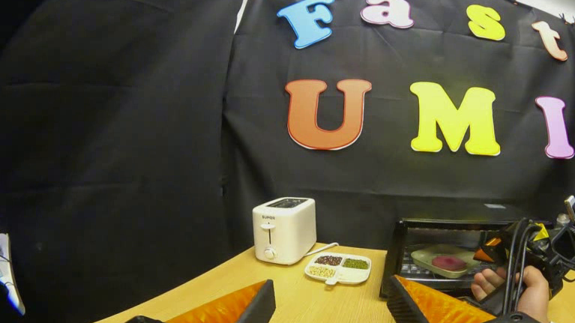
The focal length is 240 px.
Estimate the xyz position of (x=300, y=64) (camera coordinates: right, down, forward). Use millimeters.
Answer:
(39, -450, 911)

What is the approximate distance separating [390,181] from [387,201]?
7.8cm

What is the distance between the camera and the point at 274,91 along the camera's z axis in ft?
3.083

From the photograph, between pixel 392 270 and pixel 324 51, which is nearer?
pixel 392 270

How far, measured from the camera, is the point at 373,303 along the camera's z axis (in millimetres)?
359

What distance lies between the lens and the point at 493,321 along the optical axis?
0.044 metres

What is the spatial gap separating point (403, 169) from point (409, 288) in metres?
0.728

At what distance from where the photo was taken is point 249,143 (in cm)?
95.3

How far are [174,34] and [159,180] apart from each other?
633 mm

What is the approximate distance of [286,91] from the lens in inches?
36.39

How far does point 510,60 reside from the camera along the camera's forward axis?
594 mm

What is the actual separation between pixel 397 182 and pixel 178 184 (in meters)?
0.796

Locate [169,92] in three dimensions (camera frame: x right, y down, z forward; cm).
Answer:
(-45.0, -29.4, 78.9)

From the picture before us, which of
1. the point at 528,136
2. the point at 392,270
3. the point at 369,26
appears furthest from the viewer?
the point at 369,26

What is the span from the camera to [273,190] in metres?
0.909

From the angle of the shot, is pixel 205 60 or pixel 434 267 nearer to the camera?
pixel 434 267

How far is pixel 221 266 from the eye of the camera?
1.800 ft

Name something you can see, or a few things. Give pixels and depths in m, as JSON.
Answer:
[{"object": "pale dish", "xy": [431, 255], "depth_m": 0.416}, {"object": "white toaster", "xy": [284, 230], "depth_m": 0.566}, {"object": "black electric oven", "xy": [398, 251], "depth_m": 0.354}]
